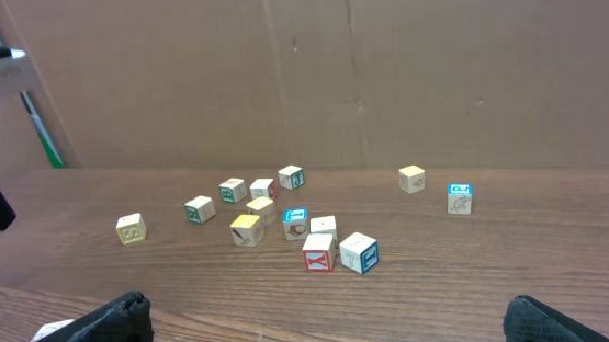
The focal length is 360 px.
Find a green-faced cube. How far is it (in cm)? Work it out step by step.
Position in the image: (201, 212)
Opposite edges: (186, 214), (213, 205)
Apparent span = sqrt((213 - 186)^2 + (214 - 205)^2) = 28 px
Actual span ≈ 4.3 cm
Distance from the camera = focal length * actual span / apparent span = 360 * 4.3 / 28 = 55.3 cm
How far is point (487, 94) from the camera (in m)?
0.542
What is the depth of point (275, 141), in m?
0.692
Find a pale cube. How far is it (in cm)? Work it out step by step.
Position in the image: (359, 244)
Opposite edges: (340, 243), (378, 262)
Apparent span = sqrt((378 - 340)^2 + (262 - 243)^2) = 42 px
Actual span ≈ 4.7 cm
Distance from the camera = focal length * actual span / apparent span = 360 * 4.7 / 42 = 40.3 cm
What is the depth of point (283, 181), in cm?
60.7
